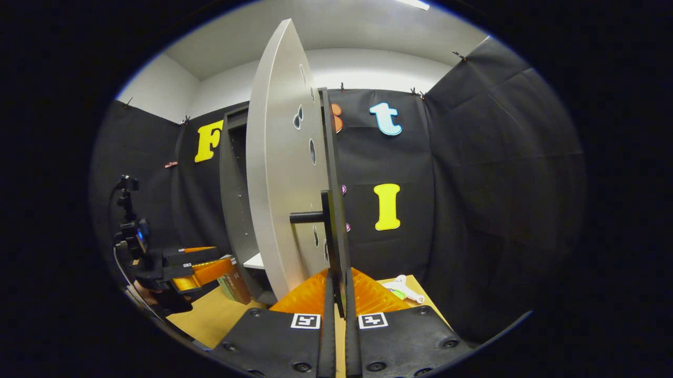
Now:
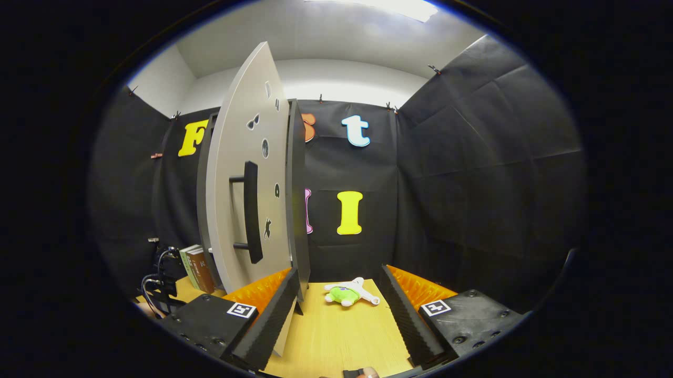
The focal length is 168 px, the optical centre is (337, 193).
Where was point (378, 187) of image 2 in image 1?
[414, 177]
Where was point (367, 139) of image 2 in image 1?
[398, 128]
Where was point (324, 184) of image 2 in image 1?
[359, 178]
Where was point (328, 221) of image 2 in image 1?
[365, 218]
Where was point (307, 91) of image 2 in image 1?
[327, 80]
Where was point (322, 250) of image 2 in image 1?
[361, 248]
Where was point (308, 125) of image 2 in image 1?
[335, 115]
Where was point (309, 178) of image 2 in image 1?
[343, 173]
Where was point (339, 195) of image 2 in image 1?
[376, 189]
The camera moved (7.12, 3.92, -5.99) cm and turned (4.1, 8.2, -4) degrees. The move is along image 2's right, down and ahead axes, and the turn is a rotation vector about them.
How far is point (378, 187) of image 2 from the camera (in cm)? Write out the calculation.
In image 1: (414, 177)
Lens distortion: small
With the camera's turn undone = (414, 177) rotated by (-4.1, -8.2, 4) degrees = (387, 194)
Parallax in x = 387 − 378 = 9 px, too small to triangulate
Depth by eye ≈ 108.3 cm
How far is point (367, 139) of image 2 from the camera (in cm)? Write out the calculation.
In image 1: (398, 128)
Lens distortion: too large to triangulate
Depth by eye ≈ 106.6 cm
